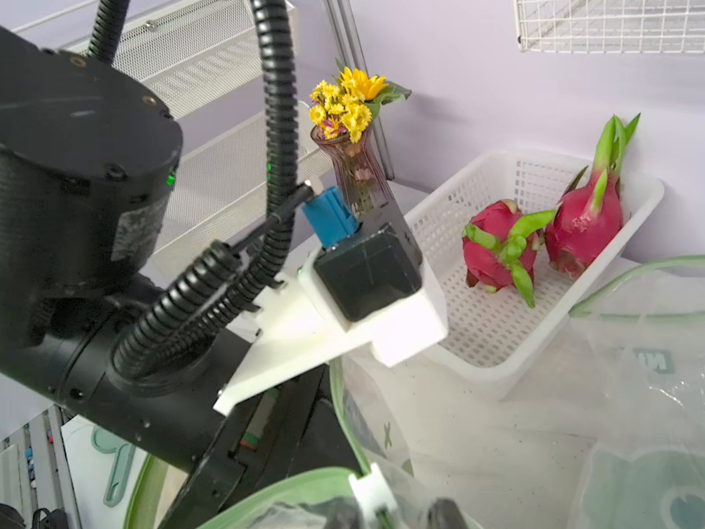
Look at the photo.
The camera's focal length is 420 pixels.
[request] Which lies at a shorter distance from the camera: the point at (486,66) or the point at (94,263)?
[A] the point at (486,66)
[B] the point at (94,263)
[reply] [B] the point at (94,263)
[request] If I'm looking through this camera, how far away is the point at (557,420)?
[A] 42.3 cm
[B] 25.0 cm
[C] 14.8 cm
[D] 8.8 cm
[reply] [A] 42.3 cm
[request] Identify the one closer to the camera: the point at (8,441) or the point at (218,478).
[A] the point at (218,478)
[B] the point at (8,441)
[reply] [A] the point at (218,478)
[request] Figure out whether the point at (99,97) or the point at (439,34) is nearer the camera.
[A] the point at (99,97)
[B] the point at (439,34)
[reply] [A] the point at (99,97)
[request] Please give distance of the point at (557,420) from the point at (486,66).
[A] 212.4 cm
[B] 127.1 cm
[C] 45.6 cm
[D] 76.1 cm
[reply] [C] 45.6 cm
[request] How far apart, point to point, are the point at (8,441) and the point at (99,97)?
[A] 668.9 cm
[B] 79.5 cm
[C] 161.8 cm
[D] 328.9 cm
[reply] [B] 79.5 cm
